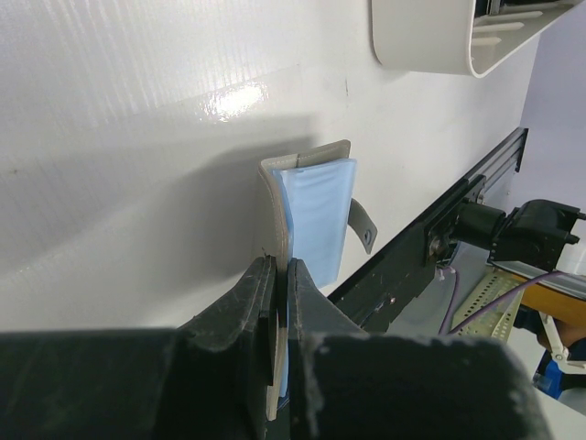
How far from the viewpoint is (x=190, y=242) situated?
0.217 metres

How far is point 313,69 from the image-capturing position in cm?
24.3

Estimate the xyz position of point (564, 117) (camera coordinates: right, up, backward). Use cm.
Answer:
(49.3, 19.5, -65.2)

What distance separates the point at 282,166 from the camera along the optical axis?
0.634ft

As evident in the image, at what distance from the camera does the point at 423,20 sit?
23.8cm

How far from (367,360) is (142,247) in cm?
18.6

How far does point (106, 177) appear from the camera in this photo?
6.68 inches

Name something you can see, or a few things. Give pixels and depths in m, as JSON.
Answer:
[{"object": "grey-olive folding card holder", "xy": [316, 220], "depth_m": 0.216}]

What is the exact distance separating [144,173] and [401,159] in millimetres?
271

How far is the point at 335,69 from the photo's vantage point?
0.850ft

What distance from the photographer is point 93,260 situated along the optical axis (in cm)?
17.8

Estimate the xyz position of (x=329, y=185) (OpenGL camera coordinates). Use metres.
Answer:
(0.019, 0.022, -0.211)

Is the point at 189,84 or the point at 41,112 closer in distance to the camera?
the point at 41,112

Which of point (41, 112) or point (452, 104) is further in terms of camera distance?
point (452, 104)

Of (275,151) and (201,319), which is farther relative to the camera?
(275,151)

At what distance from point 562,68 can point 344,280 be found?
58.3 centimetres

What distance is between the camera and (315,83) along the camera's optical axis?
0.249 metres

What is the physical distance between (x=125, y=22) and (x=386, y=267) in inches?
14.18
